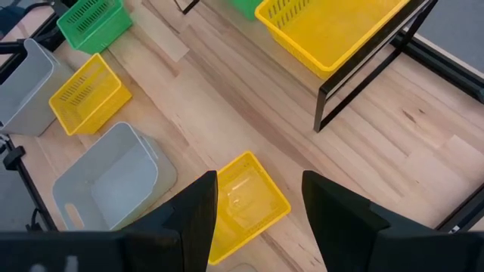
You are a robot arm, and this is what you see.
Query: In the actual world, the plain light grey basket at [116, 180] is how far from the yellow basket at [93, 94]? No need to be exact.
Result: roughly 22 cm
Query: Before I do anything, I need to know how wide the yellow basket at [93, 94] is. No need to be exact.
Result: roughly 16 cm
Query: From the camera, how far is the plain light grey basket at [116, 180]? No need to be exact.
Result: roughly 51 cm
